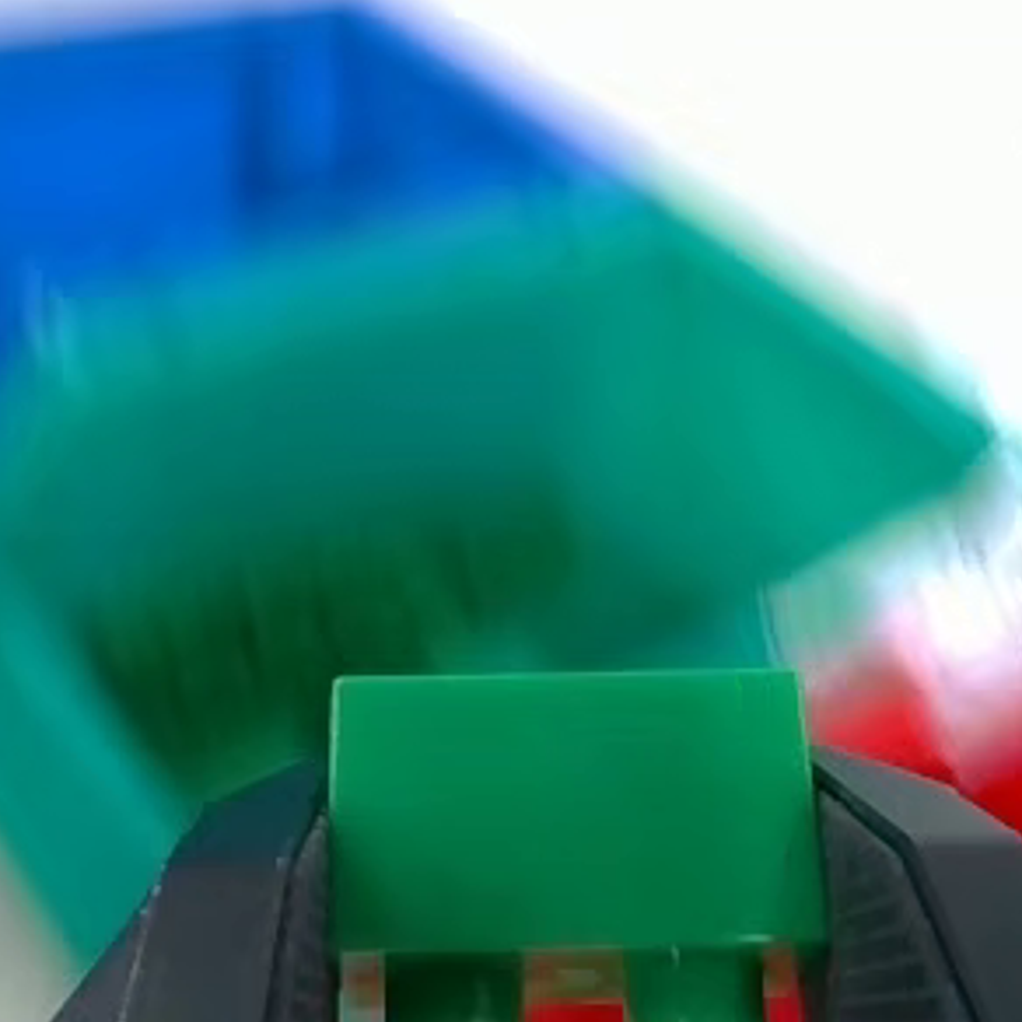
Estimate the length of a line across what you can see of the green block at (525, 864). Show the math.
Physical span: about 3.1 cm
Opposite edges: (335, 869), (817, 858)
Span in pixels = sqrt((817 - 335)^2 + (869 - 858)^2) = 482 px
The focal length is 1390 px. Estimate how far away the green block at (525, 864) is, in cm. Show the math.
Distance = focal length * physical span / span in pixels = 1390 * 3.1 / 482 = 8.9 cm
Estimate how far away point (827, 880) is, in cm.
8.9
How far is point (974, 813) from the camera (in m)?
0.08
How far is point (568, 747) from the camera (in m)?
0.09
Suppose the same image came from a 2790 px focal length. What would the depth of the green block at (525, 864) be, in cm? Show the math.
Distance = focal length * physical span / span in pixels = 2790 * 3.1 / 482 = 17.9 cm
